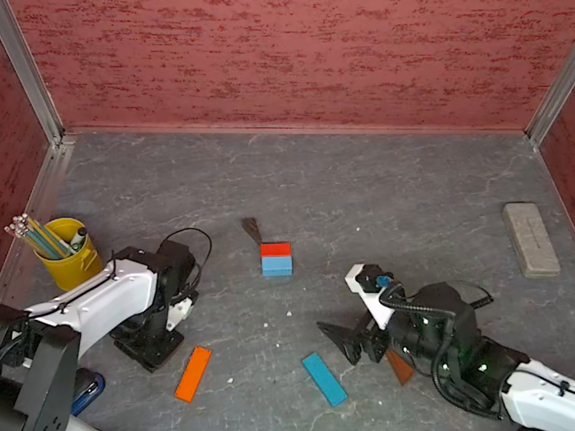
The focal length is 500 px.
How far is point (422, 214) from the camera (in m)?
1.08
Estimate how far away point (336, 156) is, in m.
1.19
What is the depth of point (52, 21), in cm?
103.5
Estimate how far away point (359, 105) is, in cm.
120.3
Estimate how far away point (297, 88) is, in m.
1.15
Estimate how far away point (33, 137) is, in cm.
119.1
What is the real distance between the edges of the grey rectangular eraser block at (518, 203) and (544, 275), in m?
0.16
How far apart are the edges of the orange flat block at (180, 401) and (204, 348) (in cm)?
9.2
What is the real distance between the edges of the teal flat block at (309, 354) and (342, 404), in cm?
9.5
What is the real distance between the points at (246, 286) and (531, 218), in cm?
60.4
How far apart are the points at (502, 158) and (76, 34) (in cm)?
100.0
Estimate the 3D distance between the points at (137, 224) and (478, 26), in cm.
81.8
